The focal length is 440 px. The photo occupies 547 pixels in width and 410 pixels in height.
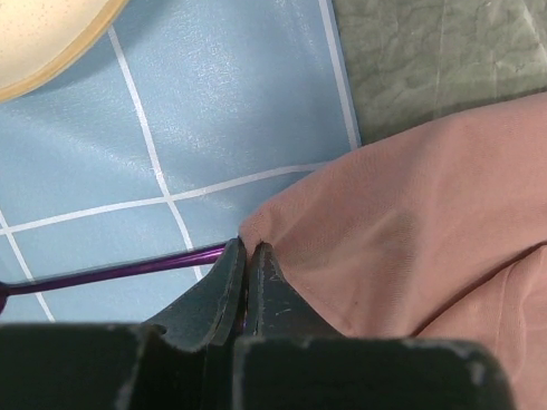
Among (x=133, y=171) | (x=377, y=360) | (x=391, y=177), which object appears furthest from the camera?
(x=133, y=171)

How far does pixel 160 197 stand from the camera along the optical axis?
0.192m

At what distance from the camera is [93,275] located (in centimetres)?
20.6

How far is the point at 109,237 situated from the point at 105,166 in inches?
1.35

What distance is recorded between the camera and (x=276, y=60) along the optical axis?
0.548 feet

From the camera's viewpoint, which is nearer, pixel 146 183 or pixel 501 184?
pixel 501 184

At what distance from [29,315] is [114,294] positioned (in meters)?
0.049

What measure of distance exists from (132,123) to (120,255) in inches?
2.50

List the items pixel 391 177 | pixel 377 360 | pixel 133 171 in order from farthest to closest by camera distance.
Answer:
pixel 133 171 > pixel 391 177 > pixel 377 360

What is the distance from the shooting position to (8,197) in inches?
7.74

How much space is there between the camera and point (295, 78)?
0.554ft

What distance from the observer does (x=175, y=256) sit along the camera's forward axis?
0.662 feet

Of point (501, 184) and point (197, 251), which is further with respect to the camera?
point (197, 251)

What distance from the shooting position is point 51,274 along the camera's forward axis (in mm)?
210

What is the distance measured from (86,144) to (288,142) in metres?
0.086

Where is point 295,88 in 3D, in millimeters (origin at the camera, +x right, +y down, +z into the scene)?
(8, -46, 170)

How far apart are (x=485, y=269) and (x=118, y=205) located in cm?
16.1

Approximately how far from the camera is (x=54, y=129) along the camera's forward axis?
183 millimetres

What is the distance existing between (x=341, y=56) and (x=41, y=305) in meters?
0.185

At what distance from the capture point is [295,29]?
16.2 cm

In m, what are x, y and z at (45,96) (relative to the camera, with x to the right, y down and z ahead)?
(-0.094, -0.045, 0.178)

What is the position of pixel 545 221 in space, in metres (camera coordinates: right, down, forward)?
(0.109, 0.006, 0.174)
